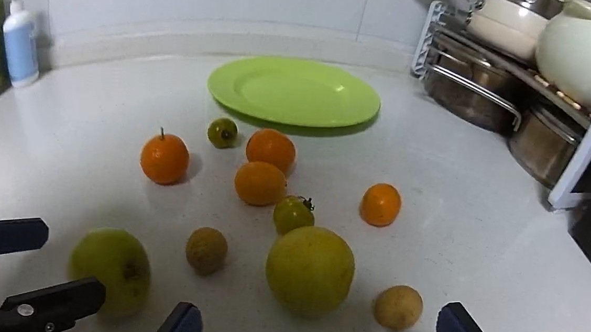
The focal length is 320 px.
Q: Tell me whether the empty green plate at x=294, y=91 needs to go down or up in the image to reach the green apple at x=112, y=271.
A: down
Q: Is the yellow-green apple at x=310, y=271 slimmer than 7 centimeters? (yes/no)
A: yes
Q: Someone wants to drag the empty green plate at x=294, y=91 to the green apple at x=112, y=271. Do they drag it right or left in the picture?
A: left
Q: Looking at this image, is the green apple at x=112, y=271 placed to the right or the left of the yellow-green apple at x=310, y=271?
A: left
